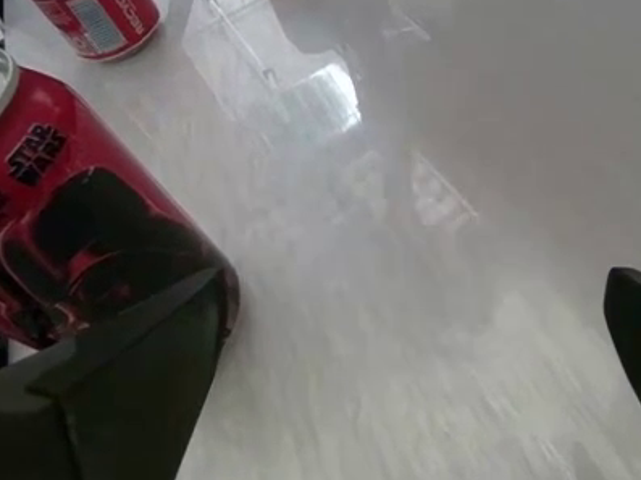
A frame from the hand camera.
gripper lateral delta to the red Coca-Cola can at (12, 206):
Left: 96 mm.
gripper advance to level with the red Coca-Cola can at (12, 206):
19 mm.
